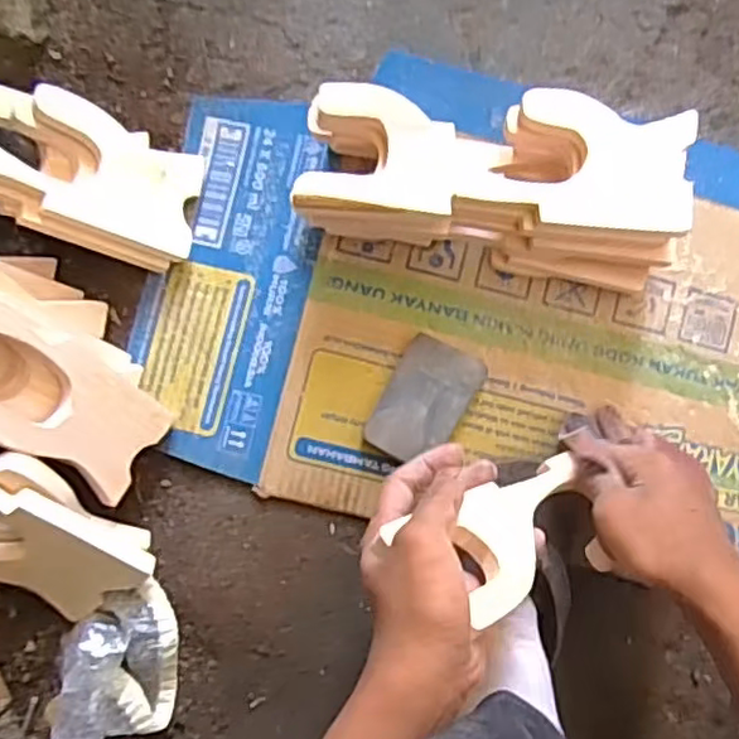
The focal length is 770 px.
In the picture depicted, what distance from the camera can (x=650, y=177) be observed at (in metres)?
0.446

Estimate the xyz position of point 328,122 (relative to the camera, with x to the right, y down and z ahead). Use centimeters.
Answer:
(-2.0, -14.2, 47.5)

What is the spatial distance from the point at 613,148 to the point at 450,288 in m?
0.138

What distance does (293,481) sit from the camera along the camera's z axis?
20.02 inches

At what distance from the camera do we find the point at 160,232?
20.81 inches

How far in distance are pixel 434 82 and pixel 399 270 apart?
0.131 metres

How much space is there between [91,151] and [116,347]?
0.122m

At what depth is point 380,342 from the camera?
52.1 cm

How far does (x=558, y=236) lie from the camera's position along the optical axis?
0.469 meters

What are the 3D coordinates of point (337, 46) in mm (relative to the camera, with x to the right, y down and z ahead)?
(-17, -217, 557)

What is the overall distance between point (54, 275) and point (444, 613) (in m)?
0.359

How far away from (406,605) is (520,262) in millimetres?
259

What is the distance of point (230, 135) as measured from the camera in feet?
1.835

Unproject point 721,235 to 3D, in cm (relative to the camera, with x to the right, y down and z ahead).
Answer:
(25.0, -9.1, 52.6)

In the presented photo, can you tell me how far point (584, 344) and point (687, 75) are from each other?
211 millimetres

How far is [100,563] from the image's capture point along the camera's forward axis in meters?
0.492

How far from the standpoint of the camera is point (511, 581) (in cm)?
36.9

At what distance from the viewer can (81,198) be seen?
507mm
